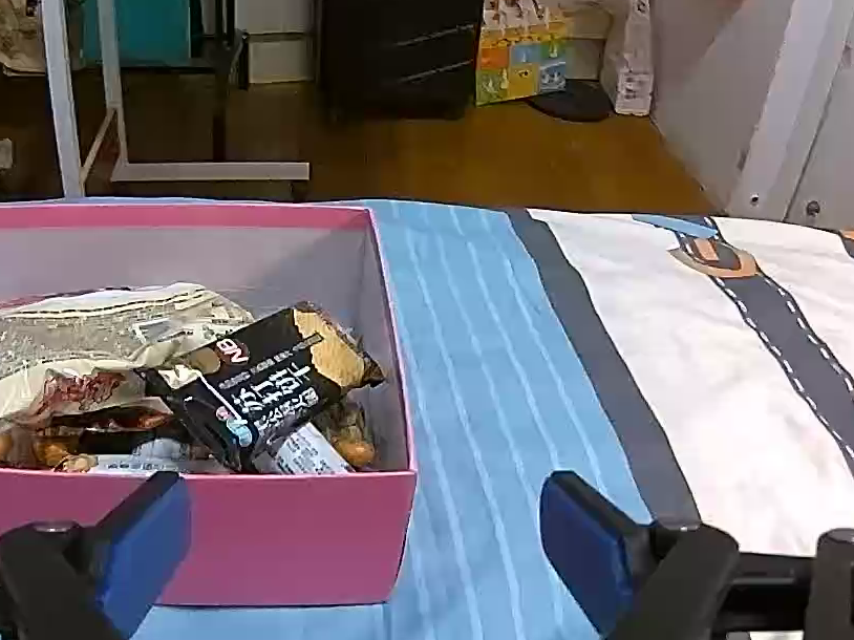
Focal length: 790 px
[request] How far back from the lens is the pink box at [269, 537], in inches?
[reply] I'd estimate 13.1 in.
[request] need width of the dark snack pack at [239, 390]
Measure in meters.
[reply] Something like 0.054 m.
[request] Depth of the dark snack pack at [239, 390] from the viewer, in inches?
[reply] 13.5 in from the camera.
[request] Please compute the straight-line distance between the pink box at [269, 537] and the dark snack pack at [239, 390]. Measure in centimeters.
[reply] It comes to 6.7 cm.
